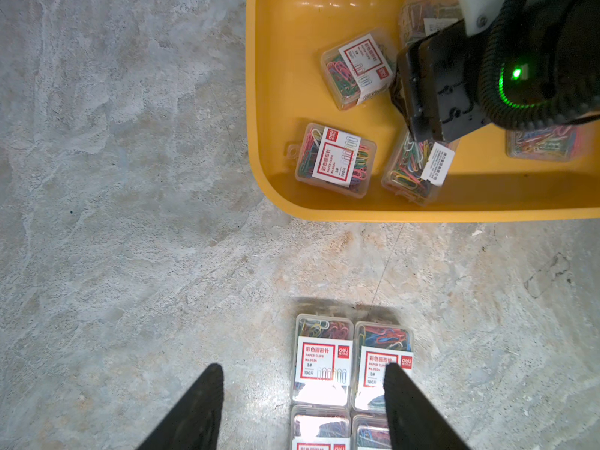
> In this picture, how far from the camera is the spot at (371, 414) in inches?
8.9
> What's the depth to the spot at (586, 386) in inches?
9.7
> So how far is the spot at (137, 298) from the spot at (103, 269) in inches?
1.7
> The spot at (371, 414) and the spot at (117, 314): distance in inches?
9.9
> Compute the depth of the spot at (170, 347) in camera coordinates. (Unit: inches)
9.3
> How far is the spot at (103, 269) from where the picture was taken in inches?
9.5
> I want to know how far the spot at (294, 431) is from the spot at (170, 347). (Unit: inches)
5.3
